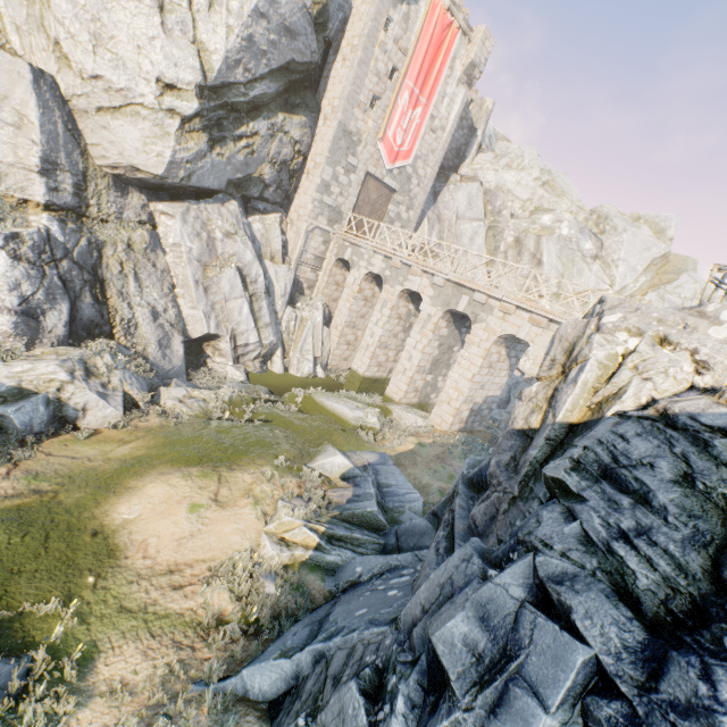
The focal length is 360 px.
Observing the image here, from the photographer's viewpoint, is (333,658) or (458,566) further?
(333,658)

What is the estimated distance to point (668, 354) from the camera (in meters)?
4.53

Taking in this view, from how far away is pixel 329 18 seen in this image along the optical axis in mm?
19000

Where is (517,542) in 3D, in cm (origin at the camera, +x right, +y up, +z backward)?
(163, -189, -385)

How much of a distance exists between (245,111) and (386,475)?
58.4ft

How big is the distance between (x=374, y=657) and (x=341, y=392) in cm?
1697

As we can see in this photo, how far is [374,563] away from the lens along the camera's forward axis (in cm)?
804

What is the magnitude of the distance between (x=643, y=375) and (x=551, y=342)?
84.7 inches

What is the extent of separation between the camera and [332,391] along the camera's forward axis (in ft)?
68.0

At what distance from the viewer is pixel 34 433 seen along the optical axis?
9875 millimetres

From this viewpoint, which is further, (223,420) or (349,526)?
(223,420)

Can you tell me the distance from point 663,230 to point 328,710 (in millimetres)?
41822

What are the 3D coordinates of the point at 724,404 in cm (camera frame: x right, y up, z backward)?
(368, -42, -371)

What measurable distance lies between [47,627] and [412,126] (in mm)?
27009

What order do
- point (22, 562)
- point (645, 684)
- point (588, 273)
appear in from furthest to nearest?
point (588, 273) → point (22, 562) → point (645, 684)

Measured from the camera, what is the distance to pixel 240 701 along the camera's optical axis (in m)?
5.39

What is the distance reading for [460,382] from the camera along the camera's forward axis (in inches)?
653

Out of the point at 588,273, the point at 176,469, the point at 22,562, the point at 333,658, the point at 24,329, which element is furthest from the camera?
the point at 588,273

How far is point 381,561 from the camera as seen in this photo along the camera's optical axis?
8.03 meters

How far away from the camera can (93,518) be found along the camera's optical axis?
26.4ft

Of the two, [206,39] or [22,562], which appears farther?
[206,39]

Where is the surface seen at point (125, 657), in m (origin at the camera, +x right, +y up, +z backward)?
(-3.79, -4.67, -5.79)

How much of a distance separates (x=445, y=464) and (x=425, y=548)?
5678 mm
